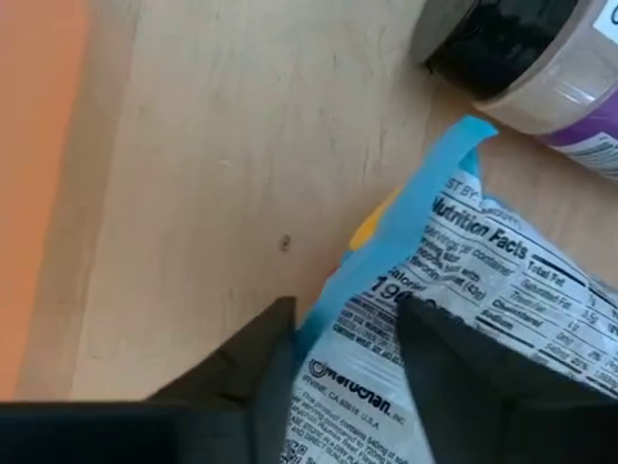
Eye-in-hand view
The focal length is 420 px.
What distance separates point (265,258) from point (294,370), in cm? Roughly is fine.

5 cm

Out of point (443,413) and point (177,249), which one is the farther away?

point (177,249)

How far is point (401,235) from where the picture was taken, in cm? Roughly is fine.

9 cm

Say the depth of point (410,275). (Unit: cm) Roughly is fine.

10 cm

